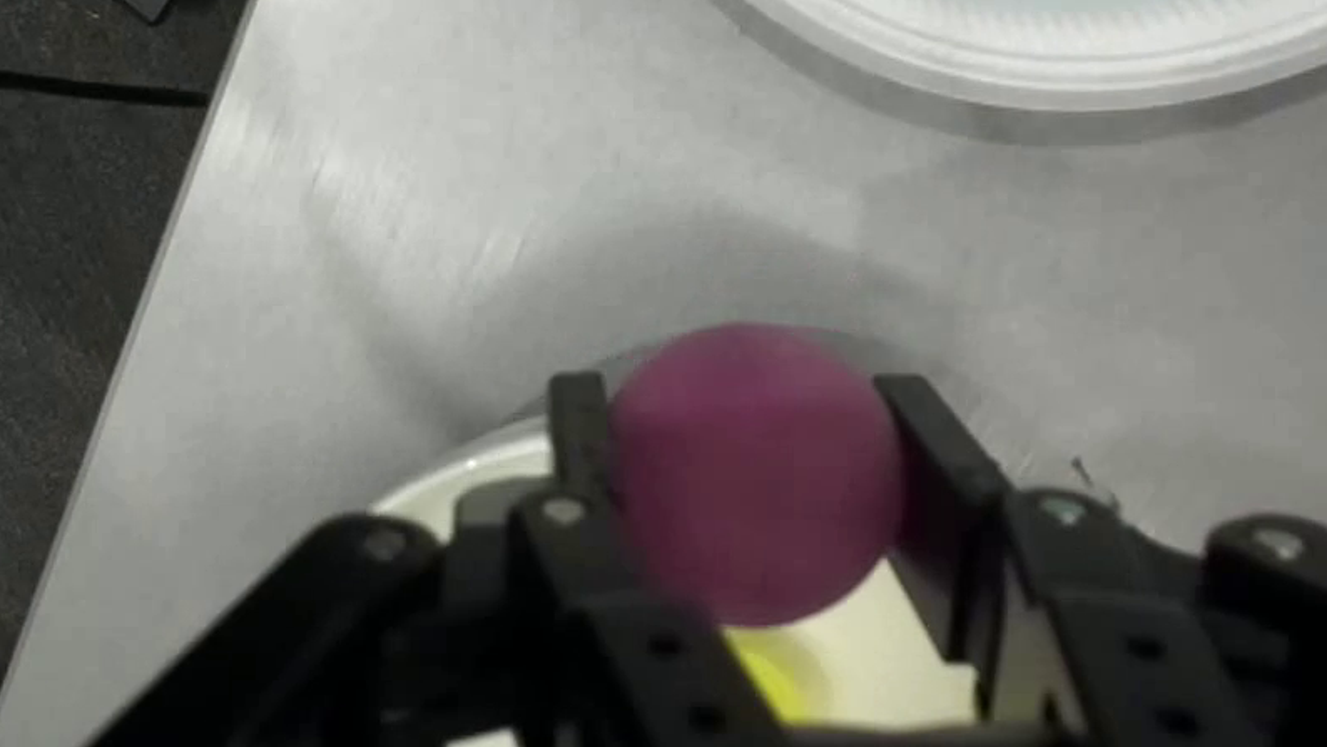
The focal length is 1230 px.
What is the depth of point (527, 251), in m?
0.31
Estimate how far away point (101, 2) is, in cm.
109.9
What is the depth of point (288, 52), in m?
0.30
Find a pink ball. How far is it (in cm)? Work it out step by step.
Position in the image: (756, 445)
Endpoints: (722, 326), (795, 619)
Size in pixels = √((795 − 722)² + (619 − 326)²) = 302 px
Actual size ≈ 4.0 cm
Depth = focal length × actual size / size in pixels = 1230 × 4.0 / 302 = 16.3 cm
